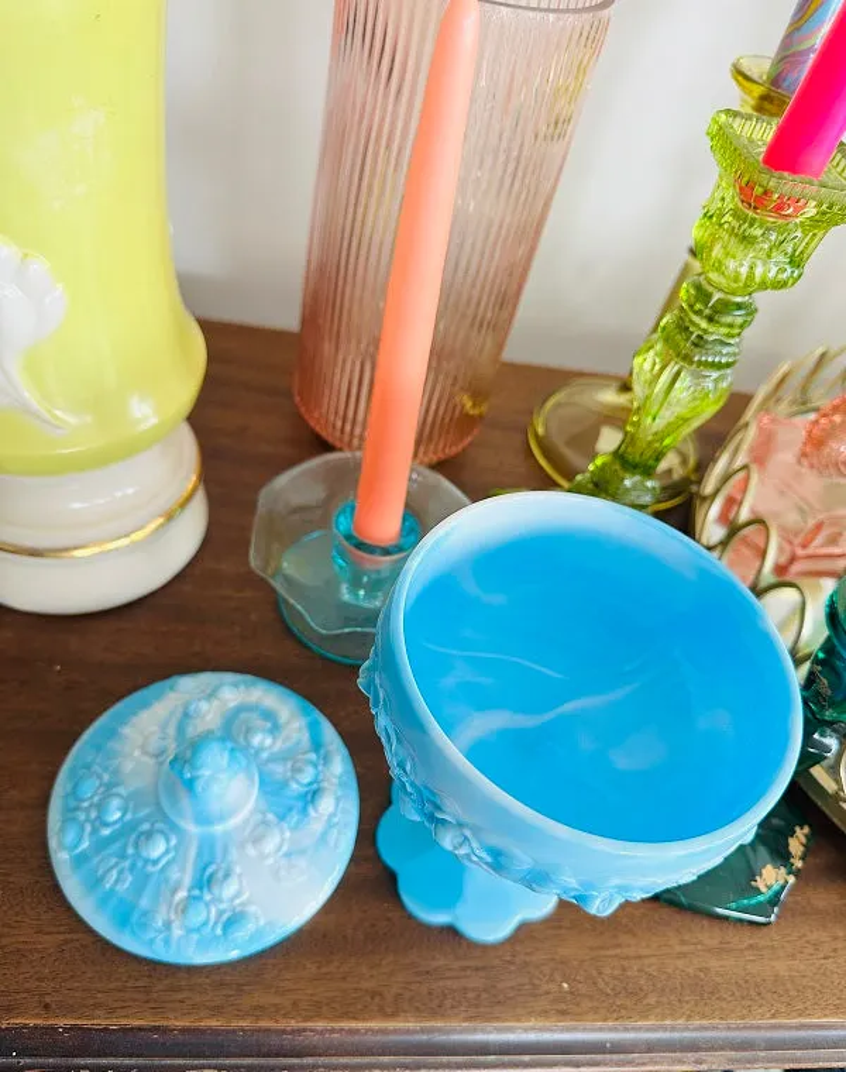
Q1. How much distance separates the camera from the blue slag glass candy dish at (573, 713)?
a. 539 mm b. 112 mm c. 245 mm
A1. a

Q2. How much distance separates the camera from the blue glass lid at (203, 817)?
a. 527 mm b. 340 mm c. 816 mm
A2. a

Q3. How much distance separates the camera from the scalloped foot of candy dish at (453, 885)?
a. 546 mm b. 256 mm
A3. a

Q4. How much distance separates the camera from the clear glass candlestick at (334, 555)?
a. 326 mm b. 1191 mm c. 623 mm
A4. c

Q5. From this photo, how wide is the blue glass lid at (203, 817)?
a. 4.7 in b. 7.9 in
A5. a

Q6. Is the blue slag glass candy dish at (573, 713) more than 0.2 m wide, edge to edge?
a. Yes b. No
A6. b

